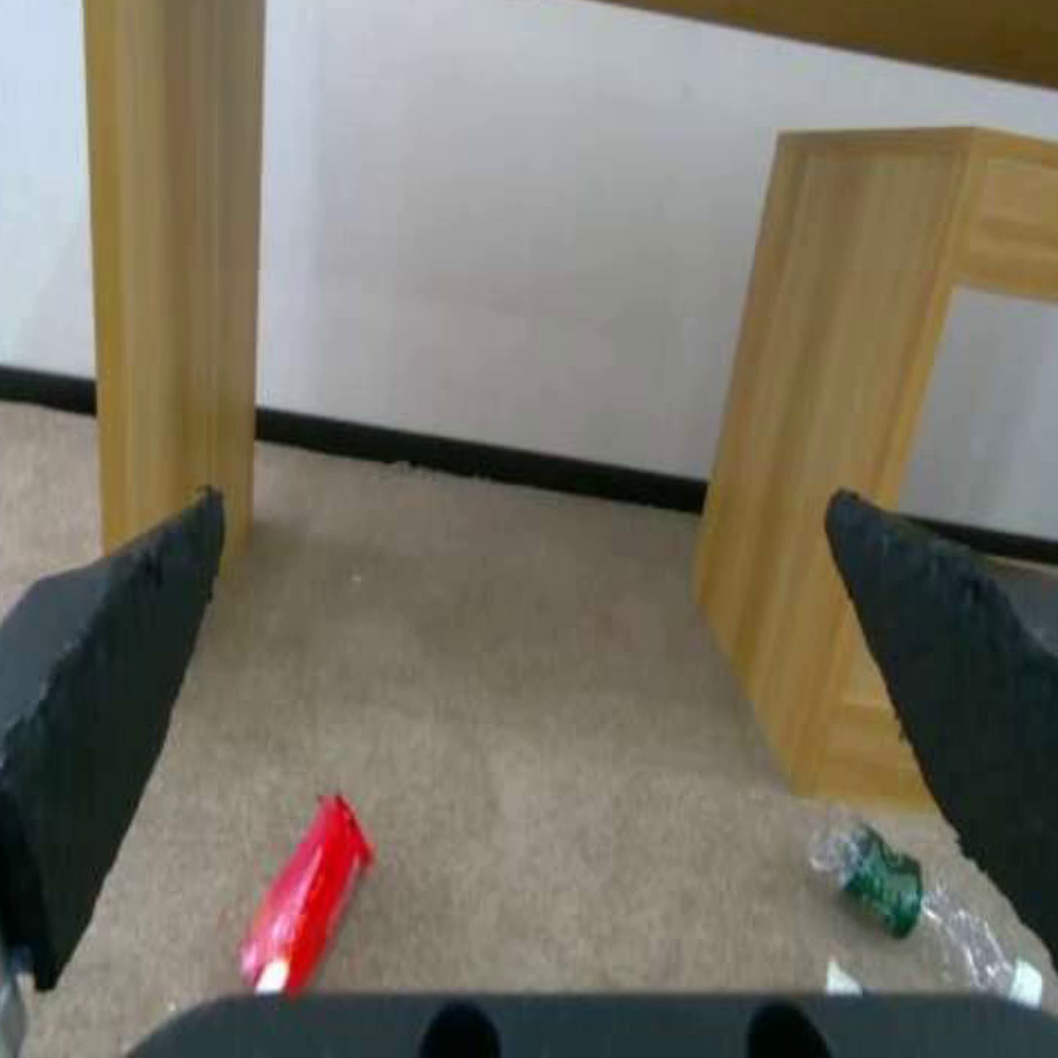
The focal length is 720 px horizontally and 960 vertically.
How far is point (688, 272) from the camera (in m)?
1.190
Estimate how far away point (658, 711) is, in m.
0.803
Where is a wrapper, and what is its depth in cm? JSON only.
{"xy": [308, 894], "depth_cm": 48.2}
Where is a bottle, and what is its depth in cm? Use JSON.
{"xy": [894, 885], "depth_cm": 57.0}
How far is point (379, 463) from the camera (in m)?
1.249
